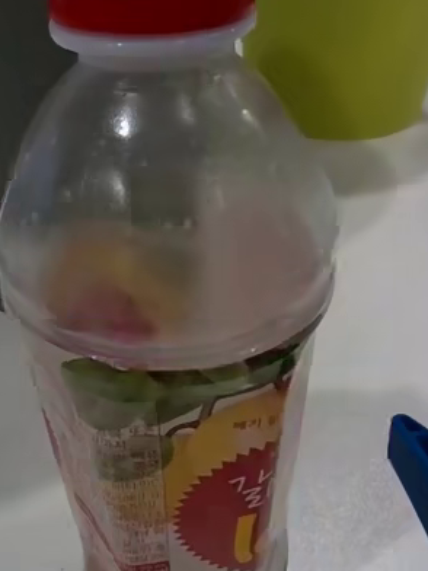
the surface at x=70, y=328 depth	9.3 cm.
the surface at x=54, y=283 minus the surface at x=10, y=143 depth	-14.2 cm.
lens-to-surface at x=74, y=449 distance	12.1 cm.
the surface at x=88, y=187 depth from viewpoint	8.7 cm.
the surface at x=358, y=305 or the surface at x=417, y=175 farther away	The surface at x=417, y=175.
